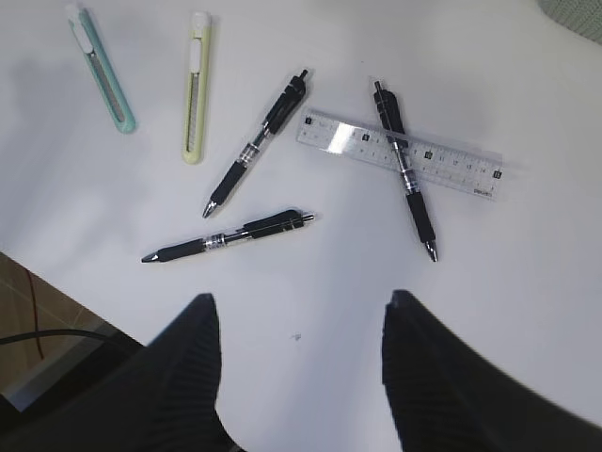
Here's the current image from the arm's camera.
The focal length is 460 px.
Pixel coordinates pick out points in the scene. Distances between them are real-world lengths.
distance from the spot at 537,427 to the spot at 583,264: 32.0 cm
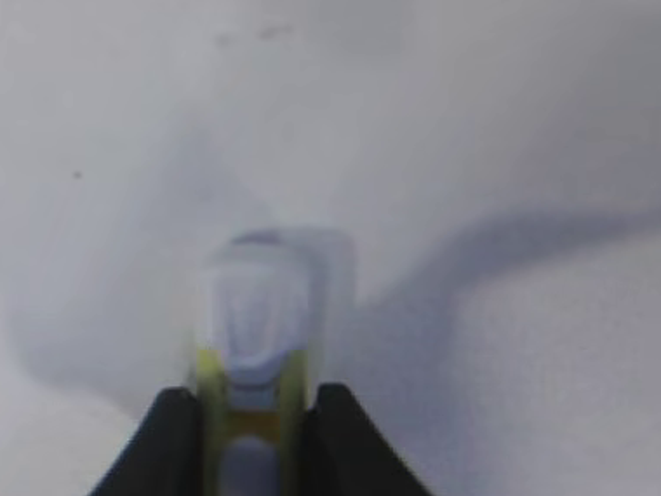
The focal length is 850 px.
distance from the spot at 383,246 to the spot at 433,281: 0.9 cm
